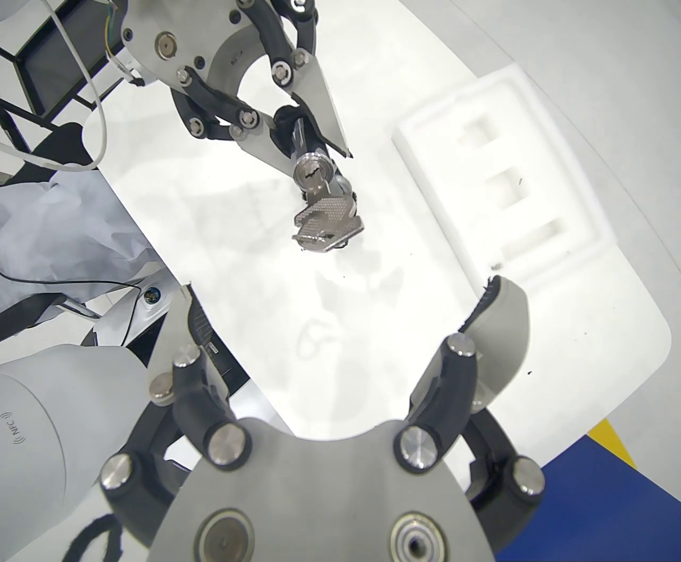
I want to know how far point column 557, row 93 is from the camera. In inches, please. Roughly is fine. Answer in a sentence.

The distance from the camera to point column 557, row 93 is 36 inches.

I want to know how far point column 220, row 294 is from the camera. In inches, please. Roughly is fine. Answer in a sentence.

The distance from the camera to point column 220, row 294 is 17 inches.

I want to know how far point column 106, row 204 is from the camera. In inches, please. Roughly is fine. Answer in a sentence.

The distance from the camera to point column 106, row 204 is 18 inches.

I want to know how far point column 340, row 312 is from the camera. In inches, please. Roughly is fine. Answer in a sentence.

The distance from the camera to point column 340, row 312 is 16 inches.

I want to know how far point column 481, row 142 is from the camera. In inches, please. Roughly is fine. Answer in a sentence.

The distance from the camera to point column 481, row 142 is 14 inches.

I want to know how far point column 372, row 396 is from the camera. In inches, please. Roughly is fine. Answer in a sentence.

The distance from the camera to point column 372, row 396 is 16 inches.

